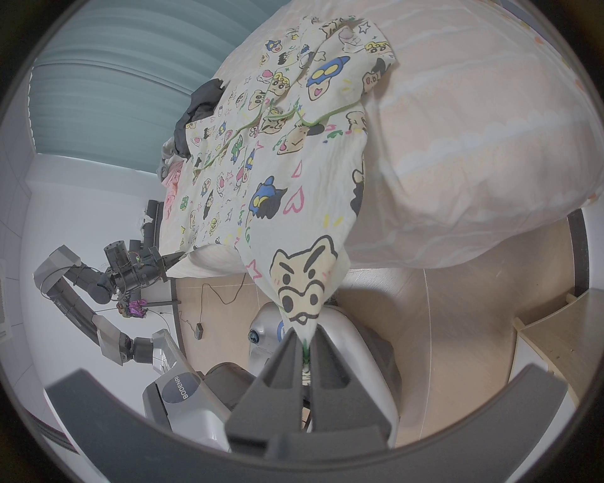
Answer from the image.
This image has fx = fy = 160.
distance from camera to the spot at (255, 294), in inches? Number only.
35.3
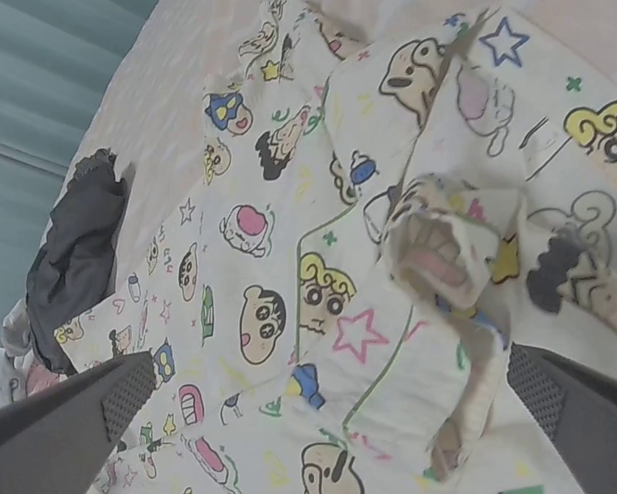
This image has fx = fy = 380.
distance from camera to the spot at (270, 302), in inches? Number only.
10.2
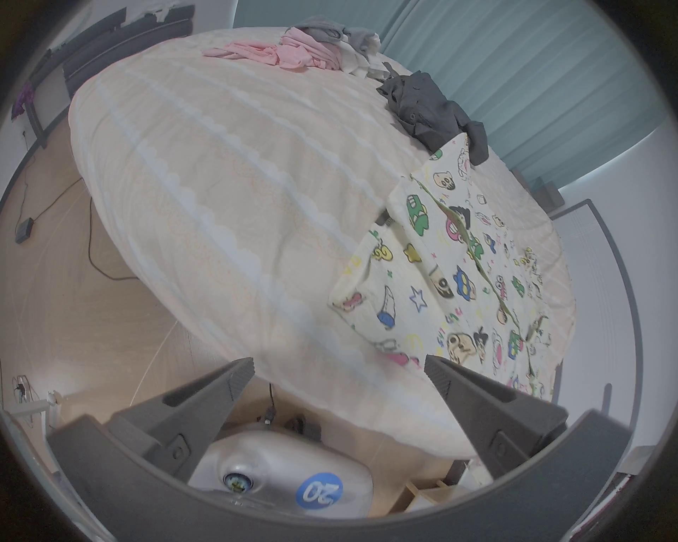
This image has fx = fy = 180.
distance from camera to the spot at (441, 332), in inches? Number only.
7.0
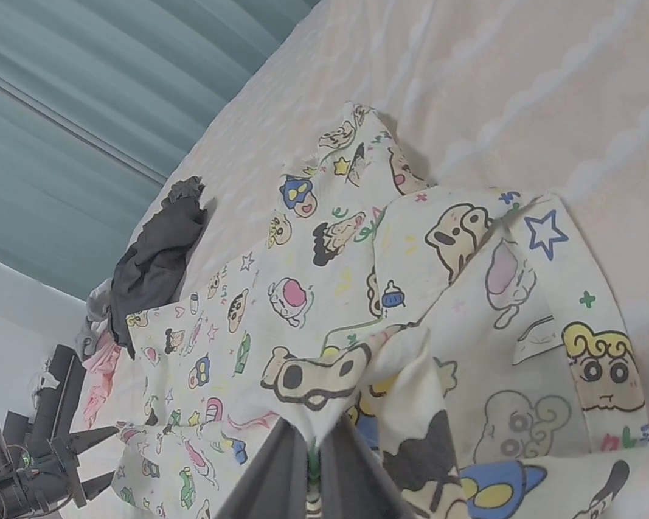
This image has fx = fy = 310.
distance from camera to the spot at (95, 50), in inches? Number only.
42.3
